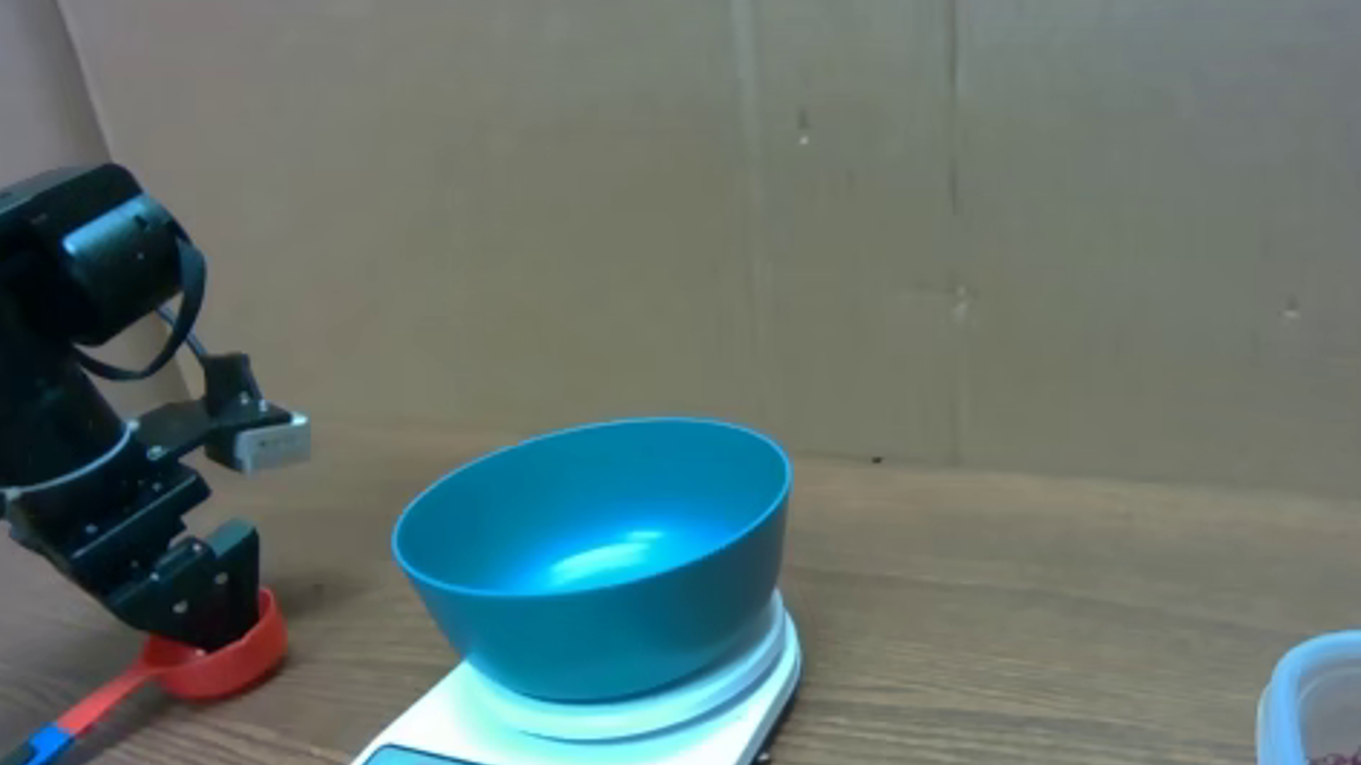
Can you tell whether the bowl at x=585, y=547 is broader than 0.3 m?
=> no
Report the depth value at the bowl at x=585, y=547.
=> Its depth is about 0.470 m.
